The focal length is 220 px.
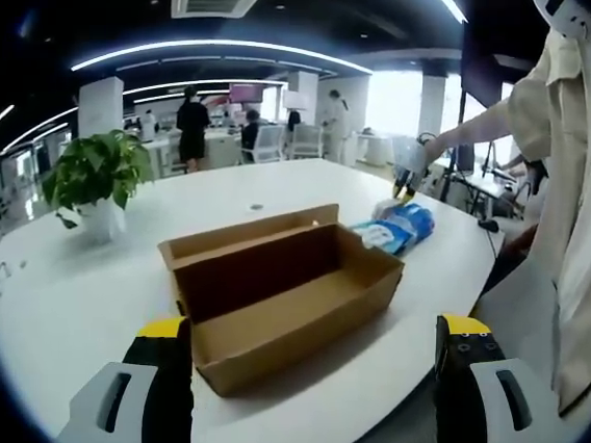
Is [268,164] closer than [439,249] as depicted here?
No

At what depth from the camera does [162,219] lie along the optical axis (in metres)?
0.574

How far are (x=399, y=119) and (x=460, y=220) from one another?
489.9 centimetres

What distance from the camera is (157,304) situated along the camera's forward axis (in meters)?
0.303

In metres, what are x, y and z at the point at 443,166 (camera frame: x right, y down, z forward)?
(1.524, -0.577, 1.855)

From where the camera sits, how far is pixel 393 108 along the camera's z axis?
175.78 inches

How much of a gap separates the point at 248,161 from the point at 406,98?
409.8 cm

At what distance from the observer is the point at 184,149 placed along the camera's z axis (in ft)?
8.105

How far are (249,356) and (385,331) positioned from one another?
20.9 centimetres

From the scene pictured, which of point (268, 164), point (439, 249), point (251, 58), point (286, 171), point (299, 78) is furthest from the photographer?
point (299, 78)

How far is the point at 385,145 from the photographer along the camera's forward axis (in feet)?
14.631

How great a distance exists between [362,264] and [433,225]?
35.0cm

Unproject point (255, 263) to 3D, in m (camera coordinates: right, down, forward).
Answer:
(-0.061, 0.063, 0.326)

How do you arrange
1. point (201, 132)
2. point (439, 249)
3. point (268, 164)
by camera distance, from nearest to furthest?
point (439, 249)
point (268, 164)
point (201, 132)

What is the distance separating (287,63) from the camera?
4714 mm

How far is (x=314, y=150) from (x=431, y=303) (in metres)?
3.436

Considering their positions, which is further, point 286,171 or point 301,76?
point 301,76

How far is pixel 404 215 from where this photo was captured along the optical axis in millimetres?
526

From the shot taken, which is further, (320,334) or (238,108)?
(238,108)

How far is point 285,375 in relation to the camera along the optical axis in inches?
8.69

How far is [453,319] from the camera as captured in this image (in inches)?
3.33

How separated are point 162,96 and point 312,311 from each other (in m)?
7.033

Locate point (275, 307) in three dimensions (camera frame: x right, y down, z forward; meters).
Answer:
(-0.033, 0.133, 0.324)
